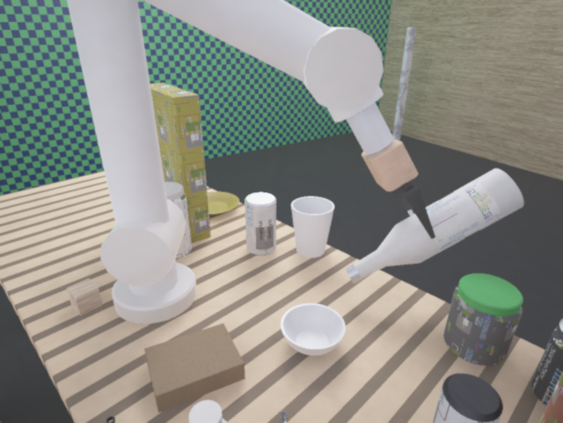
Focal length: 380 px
Between the can near <260, 223> and the jar near <483, 319>, what's closest to the camera?
the jar
Judging from the image, how far is the box near <193, 366> from the bottle near <445, 223>? Roughly is fine.
439 millimetres
Depth check: which is nearer the camera, the bottle near <445, 223> or the box near <193, 366>?
the box
